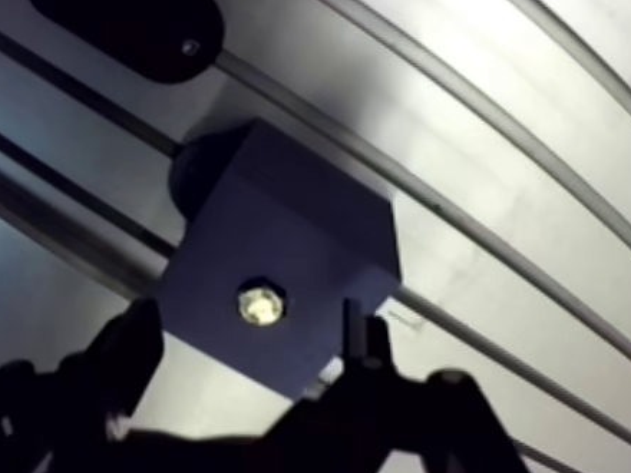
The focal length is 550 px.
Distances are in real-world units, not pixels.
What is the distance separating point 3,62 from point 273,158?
15.3 cm

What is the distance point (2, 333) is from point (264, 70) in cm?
22.9

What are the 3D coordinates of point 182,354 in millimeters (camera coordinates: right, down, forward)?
(-74, 65, 296)

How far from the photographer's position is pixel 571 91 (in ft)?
0.73

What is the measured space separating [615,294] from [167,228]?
0.795 ft

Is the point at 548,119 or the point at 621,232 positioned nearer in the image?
the point at 548,119

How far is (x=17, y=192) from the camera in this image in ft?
0.89

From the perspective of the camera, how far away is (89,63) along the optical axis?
9.19 inches

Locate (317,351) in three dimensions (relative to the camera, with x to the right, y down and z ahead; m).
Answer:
(0.001, 0.045, 0.210)

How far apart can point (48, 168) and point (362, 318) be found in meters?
0.20

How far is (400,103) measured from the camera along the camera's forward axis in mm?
234

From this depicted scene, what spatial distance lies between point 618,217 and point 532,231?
2.02 inches

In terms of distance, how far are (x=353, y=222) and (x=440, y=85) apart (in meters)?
0.08

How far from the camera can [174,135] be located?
9.70 inches

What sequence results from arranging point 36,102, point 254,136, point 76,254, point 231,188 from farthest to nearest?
point 76,254
point 36,102
point 254,136
point 231,188

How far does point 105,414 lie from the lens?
0.367 feet

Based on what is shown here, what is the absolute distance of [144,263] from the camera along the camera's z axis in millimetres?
283

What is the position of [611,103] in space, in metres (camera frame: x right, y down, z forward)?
(0.136, -0.063, 0.223)

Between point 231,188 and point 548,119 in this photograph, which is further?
point 548,119

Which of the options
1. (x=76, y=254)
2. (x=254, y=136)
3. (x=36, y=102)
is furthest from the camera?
(x=76, y=254)

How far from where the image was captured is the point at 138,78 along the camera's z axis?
0.23 meters

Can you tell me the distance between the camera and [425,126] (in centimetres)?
23.8
